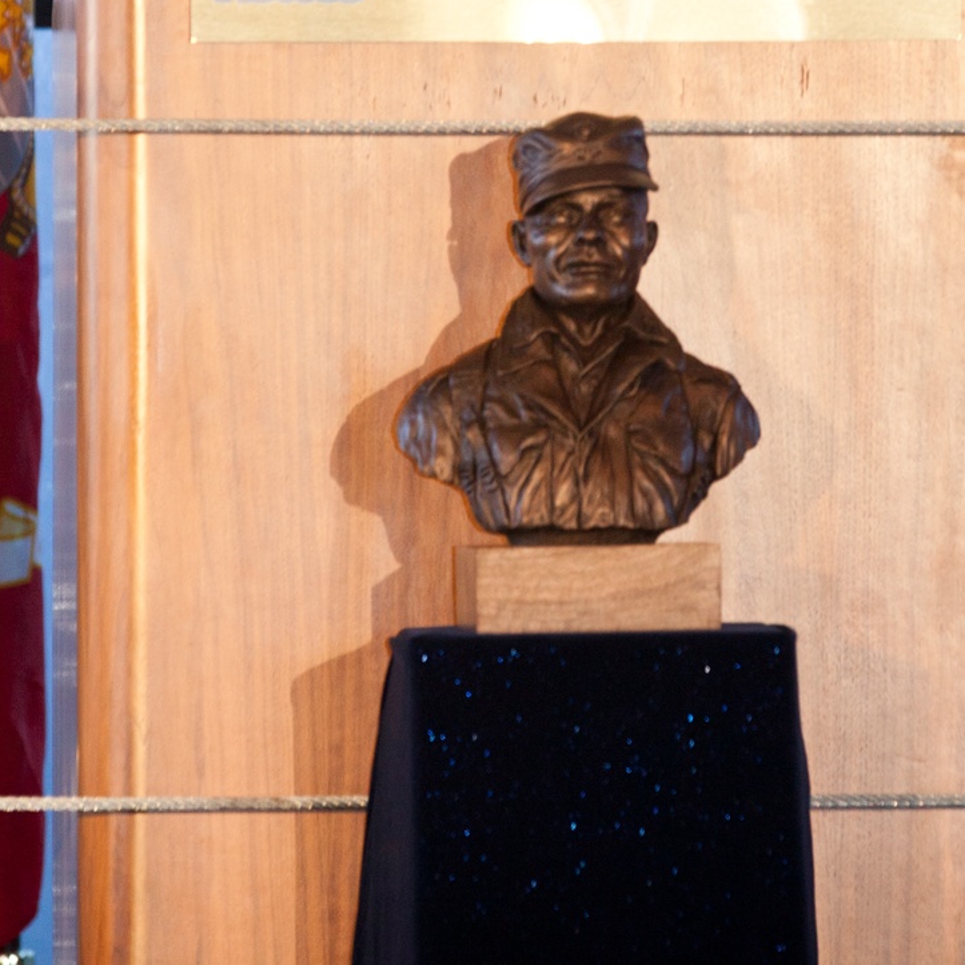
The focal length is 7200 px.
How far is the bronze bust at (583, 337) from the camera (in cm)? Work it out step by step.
Edges: (578, 112), (578, 545)
Physical span ~ 34.1 cm
Apparent span = 545 - 112 = 433 px
Depth = focal length * physical span / apparent span = 7200 * 34.1 / 433 = 567.0 cm
